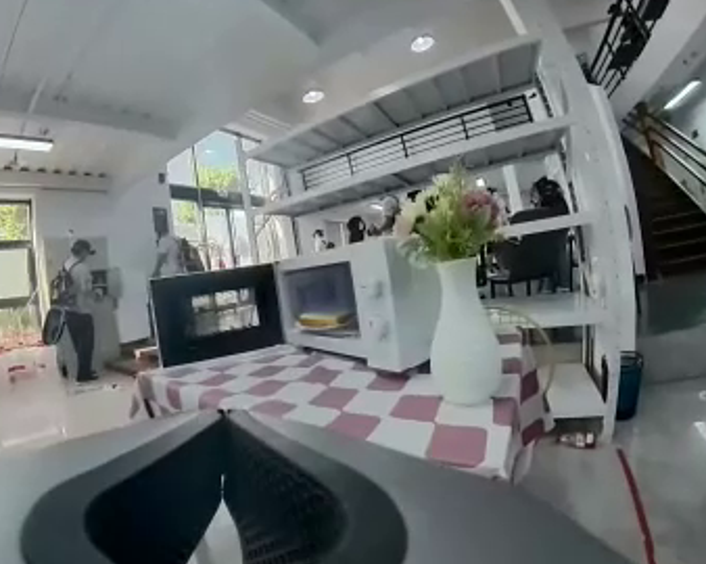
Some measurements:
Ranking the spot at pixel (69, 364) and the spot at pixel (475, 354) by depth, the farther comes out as the spot at pixel (69, 364).
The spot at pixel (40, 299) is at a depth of 9.2 feet.
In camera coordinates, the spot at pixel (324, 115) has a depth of 5.8 feet.
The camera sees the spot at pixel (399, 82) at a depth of 5.2 feet.
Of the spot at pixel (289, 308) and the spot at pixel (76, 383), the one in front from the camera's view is the spot at pixel (289, 308).
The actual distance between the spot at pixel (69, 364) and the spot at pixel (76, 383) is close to 1.2 feet.
